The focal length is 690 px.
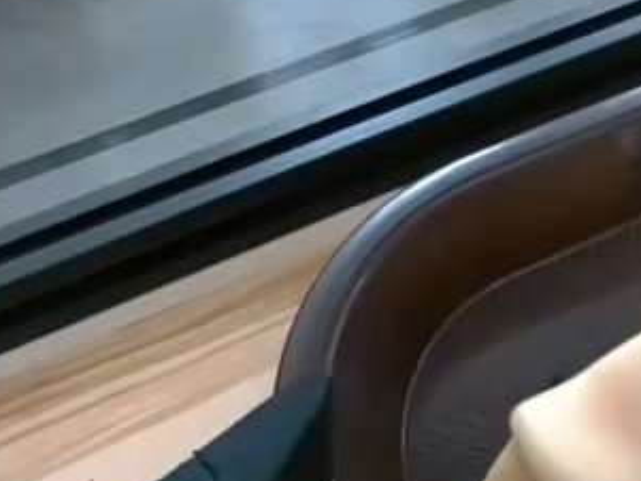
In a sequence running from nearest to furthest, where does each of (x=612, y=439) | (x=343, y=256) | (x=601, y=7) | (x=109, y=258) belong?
1. (x=612, y=439)
2. (x=343, y=256)
3. (x=109, y=258)
4. (x=601, y=7)

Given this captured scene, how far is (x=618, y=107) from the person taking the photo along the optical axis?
168 millimetres

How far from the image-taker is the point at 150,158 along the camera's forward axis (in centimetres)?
166.2

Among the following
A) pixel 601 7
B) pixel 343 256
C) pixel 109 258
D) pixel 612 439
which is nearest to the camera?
pixel 612 439

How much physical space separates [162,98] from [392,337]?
1.774 m

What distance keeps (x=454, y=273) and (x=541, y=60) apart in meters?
0.073

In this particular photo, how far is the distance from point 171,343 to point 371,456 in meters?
0.062

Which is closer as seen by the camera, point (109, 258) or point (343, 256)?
point (343, 256)

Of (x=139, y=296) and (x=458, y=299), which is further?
(x=139, y=296)

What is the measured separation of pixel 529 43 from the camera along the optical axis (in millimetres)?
195

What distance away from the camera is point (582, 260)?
0.160 m

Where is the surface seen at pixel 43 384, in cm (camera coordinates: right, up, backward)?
(-6.5, -3.4, -16.7)

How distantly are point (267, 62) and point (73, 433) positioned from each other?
5.805 ft

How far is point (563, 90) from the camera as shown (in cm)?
19.0

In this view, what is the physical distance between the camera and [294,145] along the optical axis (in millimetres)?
182

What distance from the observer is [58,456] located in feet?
0.500

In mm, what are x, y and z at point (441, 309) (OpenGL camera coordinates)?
(28, -16, -154)

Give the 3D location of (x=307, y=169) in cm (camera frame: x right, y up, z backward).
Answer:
(-0.3, 1.8, -17.8)

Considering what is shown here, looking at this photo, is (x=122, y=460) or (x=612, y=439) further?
(x=122, y=460)

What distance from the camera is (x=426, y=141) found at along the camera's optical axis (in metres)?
0.185

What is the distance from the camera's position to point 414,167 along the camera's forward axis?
0.187 m

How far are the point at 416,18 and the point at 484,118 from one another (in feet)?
5.854

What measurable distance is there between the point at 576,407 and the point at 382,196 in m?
0.127
